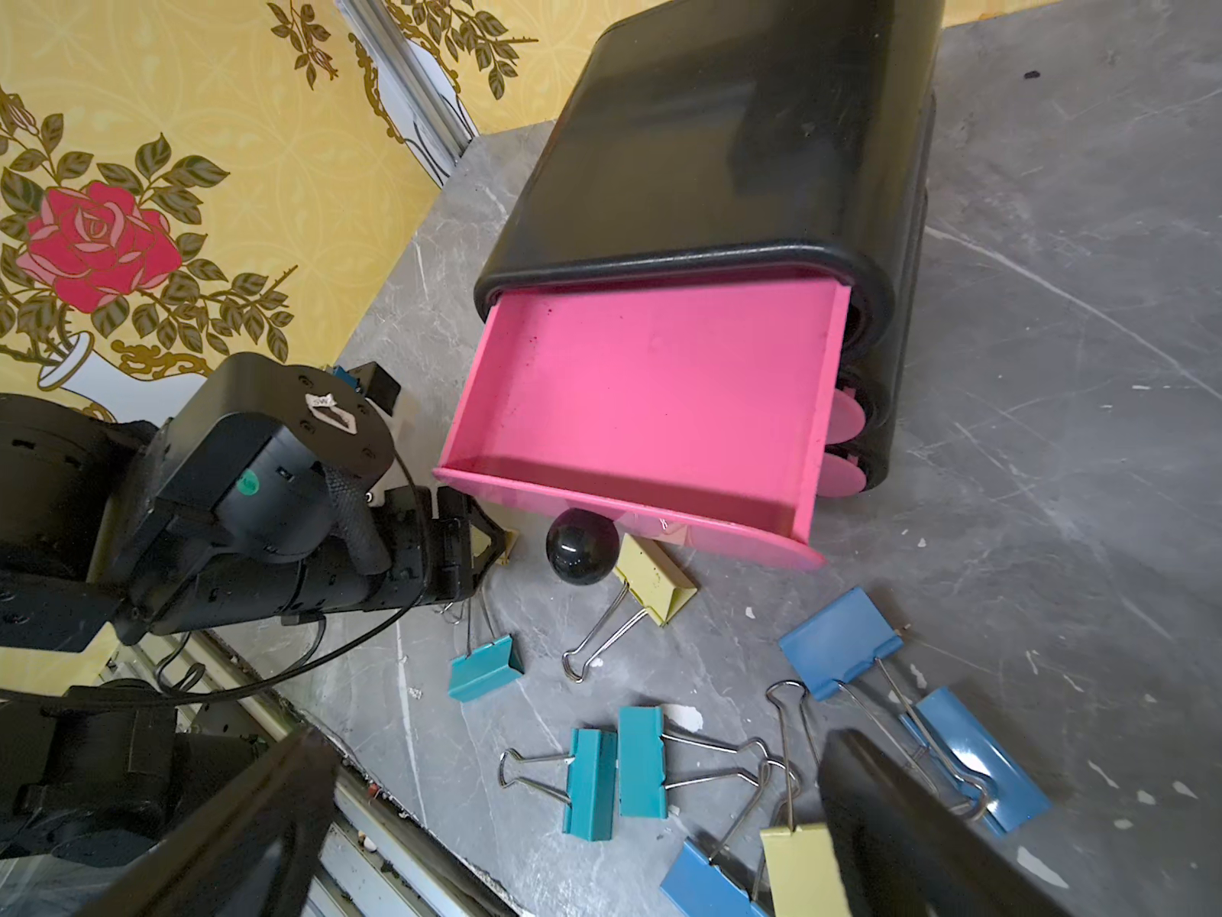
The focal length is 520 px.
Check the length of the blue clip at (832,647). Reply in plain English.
Around 5.0 cm, longest side.
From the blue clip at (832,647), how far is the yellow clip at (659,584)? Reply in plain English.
Just about 9.6 cm.
